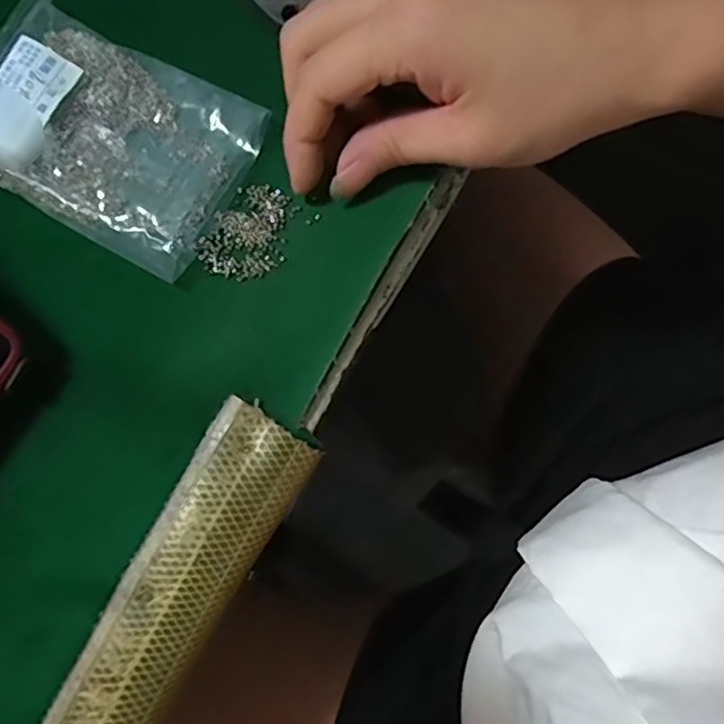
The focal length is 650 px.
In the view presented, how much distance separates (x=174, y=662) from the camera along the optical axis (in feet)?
0.764

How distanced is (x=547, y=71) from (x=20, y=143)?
0.197 m

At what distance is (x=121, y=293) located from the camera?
260mm

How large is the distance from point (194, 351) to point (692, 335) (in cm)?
41.0

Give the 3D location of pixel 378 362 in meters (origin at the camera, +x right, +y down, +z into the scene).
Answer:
(0.024, 0.001, 0.954)

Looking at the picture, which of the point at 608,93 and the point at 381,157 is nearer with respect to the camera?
the point at 608,93

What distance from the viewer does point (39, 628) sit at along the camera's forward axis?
23.8cm

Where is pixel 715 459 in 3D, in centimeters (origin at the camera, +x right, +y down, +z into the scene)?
(11.1, 3.1, 20.5)

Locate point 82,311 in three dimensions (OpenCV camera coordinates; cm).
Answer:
(-11.1, -2.0, 25.9)

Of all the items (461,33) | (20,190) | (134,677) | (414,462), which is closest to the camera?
(461,33)

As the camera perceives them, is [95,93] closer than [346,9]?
No

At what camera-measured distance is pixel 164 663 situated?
0.231 meters

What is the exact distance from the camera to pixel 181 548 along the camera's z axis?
235 millimetres

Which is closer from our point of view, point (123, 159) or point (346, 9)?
point (346, 9)

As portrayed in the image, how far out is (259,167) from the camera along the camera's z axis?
26.8 cm

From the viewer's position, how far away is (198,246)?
26.2cm

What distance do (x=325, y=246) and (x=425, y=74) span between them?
0.076m

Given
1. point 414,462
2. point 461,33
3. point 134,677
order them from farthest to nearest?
point 414,462, point 134,677, point 461,33

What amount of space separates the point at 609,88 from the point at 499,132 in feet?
0.120

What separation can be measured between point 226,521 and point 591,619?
0.129 metres

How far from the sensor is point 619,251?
51.6cm

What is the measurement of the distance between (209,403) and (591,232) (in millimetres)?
385

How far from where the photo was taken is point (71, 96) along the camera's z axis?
26.3cm
